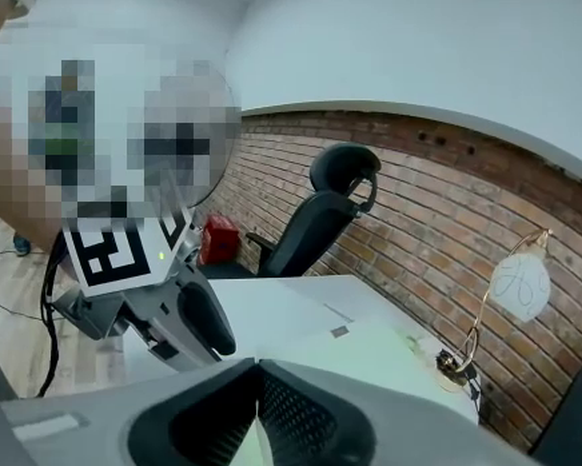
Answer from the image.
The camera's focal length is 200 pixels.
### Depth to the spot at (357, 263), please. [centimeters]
The depth is 86.5 cm.

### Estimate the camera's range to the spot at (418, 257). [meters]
Around 0.697 m.

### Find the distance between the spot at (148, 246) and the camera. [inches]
3.8 in or so.

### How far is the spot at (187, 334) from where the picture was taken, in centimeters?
I'd estimate 13.5 cm.

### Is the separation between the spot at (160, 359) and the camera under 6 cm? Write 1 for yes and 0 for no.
0

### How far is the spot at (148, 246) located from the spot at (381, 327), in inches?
Roughly 22.9 in.

